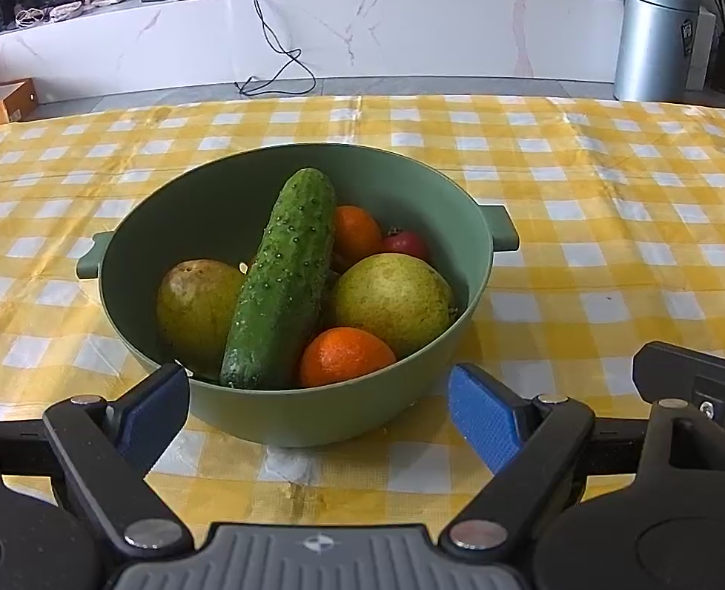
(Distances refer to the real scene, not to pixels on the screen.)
The direct distance between the point at (243, 51) and the point at (93, 88) works out to 56 centimeters.
As far as I can tell, the point at (705, 77) is 166 centimeters from the camera.
The estimated depth of the point at (182, 133) from the camera is 54 centimeters.
From the viewpoint of this photo, the point at (47, 395) is 29 centimeters away.
The point at (243, 51) is at a depth of 161 centimeters.
The estimated depth of the point at (84, 318) from the camera is 33 centimeters.
The distance between the lens and the point at (93, 88) is 166 centimeters.
The depth at the point at (368, 80) is 167 centimeters.
